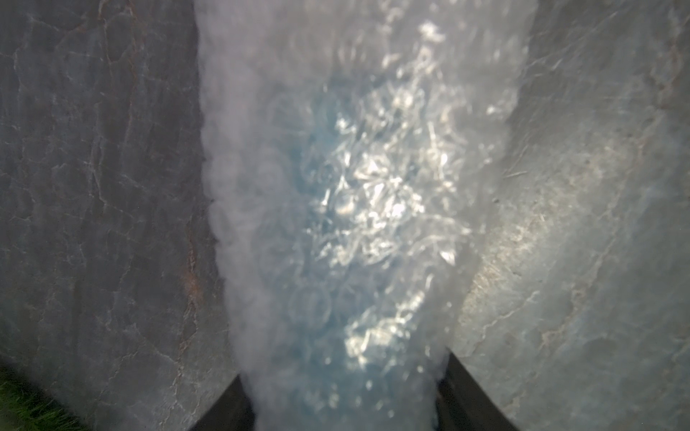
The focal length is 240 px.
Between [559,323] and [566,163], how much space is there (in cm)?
7.0

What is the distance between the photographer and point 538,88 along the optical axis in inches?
3.85

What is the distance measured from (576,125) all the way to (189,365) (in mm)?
248

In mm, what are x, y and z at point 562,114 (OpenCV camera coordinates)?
(88, -37, 98)

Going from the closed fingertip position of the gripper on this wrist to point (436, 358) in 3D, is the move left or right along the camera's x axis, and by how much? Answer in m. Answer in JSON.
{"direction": "right", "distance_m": 0.028}

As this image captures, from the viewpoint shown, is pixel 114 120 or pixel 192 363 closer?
pixel 114 120

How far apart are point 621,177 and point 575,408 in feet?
0.356

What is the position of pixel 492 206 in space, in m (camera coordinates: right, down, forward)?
(0.066, -0.003, 0.110)

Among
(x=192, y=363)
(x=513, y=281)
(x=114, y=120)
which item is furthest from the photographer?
(x=192, y=363)

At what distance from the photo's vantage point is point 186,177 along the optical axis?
0.136 meters

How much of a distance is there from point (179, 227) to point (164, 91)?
71 millimetres

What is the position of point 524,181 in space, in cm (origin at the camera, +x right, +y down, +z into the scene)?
(7.8, -1.3, 10.6)

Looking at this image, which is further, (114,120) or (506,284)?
(114,120)

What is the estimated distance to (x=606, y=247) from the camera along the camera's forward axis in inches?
4.12

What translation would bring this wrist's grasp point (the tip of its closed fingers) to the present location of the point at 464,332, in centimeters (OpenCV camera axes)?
(6.1, 0.7, 2.8)

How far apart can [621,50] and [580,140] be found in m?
0.031

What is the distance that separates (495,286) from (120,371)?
0.257 meters

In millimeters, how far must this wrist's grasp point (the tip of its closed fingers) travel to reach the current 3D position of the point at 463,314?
65

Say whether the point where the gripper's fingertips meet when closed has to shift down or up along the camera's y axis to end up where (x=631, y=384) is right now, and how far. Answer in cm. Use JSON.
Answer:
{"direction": "down", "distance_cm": 2.6}

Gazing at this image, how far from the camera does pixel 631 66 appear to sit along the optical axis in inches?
3.59

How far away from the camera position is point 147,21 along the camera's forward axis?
0.122m

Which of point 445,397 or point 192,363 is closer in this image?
point 445,397

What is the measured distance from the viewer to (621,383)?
11.5cm

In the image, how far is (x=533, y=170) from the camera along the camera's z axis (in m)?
0.104

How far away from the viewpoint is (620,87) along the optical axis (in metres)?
0.093

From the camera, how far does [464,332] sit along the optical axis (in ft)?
0.406

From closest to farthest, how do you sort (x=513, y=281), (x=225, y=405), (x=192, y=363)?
1. (x=225, y=405)
2. (x=513, y=281)
3. (x=192, y=363)
